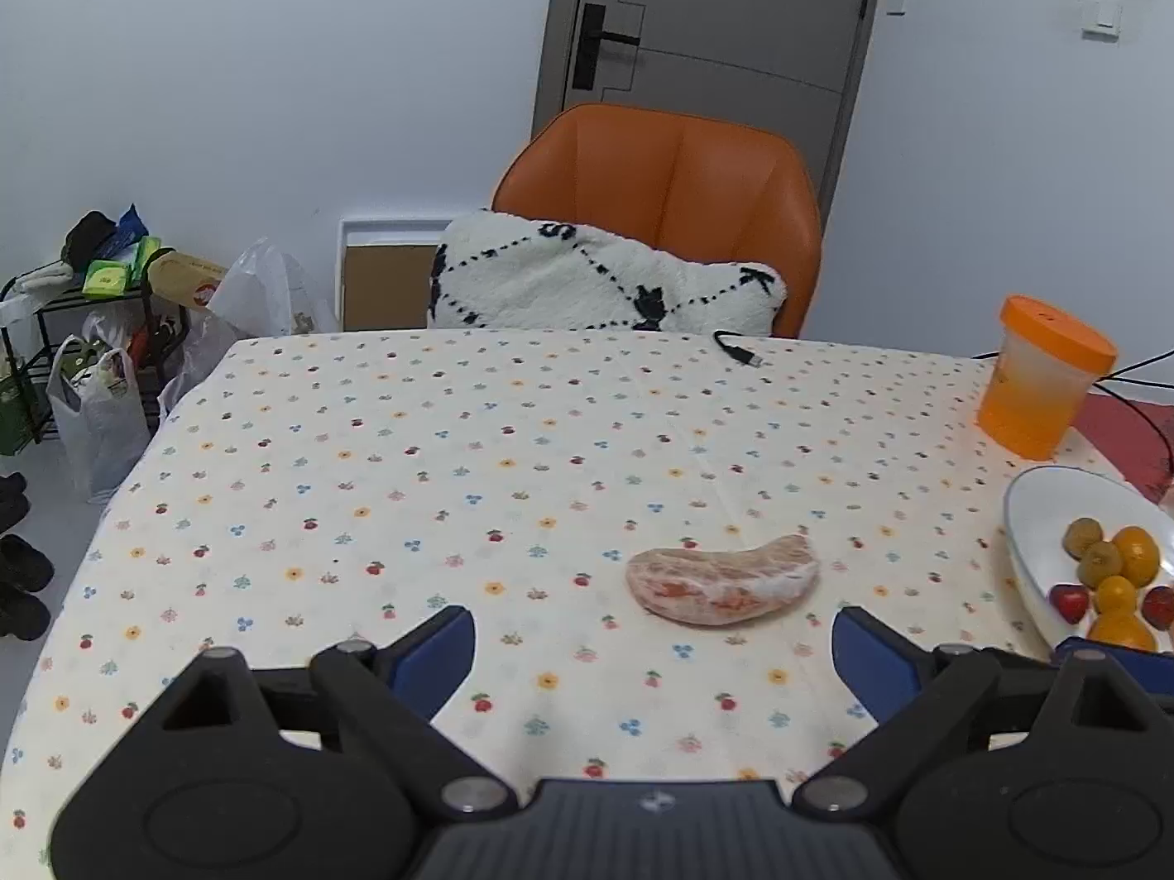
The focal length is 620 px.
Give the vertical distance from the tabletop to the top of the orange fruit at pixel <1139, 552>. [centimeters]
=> about 3.9 centimeters
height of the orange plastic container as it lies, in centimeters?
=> about 10.4 centimeters
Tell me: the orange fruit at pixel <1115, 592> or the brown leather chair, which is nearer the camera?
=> the orange fruit
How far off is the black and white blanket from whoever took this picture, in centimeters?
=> about 74.2 centimeters
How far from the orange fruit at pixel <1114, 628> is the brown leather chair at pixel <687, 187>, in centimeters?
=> about 81.4 centimeters
